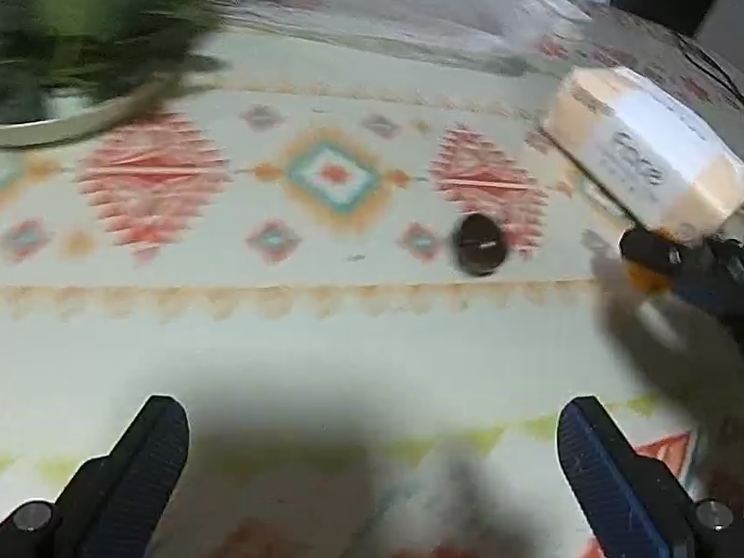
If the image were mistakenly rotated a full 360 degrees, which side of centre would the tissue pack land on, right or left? right
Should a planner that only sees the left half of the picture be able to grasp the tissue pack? no
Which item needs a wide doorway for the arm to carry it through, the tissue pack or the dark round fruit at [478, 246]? the tissue pack
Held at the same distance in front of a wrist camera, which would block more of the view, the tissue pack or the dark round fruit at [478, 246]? the tissue pack
